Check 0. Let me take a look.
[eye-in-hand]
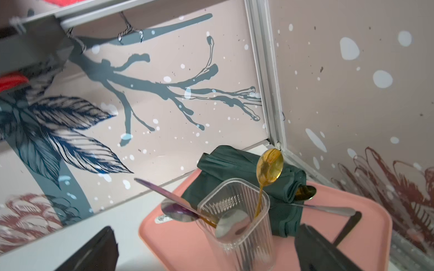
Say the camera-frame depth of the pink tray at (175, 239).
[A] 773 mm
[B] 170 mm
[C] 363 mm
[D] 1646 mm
[C] 363 mm
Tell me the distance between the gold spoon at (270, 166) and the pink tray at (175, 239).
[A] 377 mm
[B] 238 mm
[B] 238 mm
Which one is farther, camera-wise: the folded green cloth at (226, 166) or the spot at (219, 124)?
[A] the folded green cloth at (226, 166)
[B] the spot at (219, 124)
[B] the spot at (219, 124)
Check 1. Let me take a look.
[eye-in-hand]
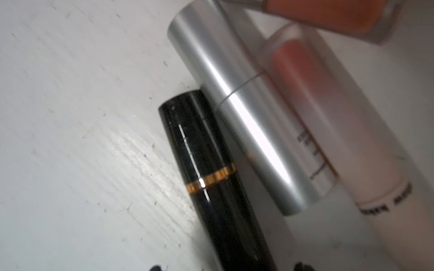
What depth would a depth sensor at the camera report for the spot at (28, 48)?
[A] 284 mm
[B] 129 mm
[B] 129 mm
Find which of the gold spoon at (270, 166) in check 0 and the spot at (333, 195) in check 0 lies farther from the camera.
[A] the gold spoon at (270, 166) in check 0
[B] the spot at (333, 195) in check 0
[B] the spot at (333, 195) in check 0
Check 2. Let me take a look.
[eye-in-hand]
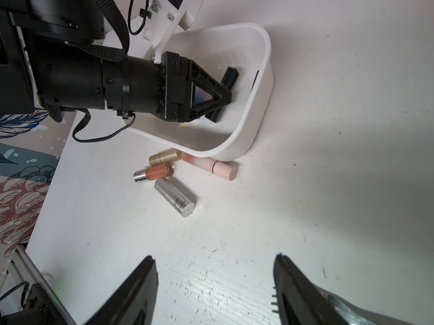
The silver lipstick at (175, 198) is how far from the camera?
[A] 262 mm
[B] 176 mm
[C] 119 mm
[A] 262 mm
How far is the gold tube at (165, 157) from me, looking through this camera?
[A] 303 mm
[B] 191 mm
[A] 303 mm
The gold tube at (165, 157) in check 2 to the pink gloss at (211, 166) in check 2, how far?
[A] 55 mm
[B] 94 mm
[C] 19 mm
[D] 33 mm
[B] 94 mm
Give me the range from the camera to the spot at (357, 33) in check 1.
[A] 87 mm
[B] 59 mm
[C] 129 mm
[A] 87 mm
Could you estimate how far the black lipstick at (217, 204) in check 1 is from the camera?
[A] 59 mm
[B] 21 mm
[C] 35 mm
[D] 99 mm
[D] 99 mm
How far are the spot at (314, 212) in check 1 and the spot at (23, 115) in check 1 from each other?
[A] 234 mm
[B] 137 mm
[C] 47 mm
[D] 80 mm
[B] 137 mm
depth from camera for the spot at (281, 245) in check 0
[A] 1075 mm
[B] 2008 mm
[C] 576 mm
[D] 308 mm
[D] 308 mm
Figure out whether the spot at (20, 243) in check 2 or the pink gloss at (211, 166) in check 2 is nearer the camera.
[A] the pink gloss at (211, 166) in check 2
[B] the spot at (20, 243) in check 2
[A] the pink gloss at (211, 166) in check 2
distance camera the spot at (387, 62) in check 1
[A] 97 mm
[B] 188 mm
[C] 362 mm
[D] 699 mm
[A] 97 mm
